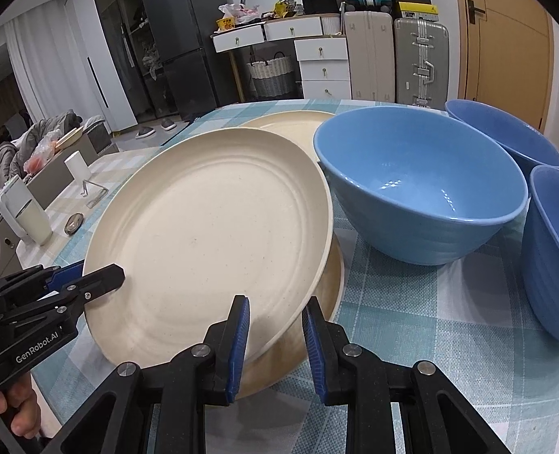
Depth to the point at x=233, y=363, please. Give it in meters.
0.068 m.
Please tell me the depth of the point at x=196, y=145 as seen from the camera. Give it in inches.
8.5 in.
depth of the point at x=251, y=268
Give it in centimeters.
16.2 cm.
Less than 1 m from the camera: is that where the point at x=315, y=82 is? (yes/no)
No.
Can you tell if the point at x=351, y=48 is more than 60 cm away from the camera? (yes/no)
Yes.
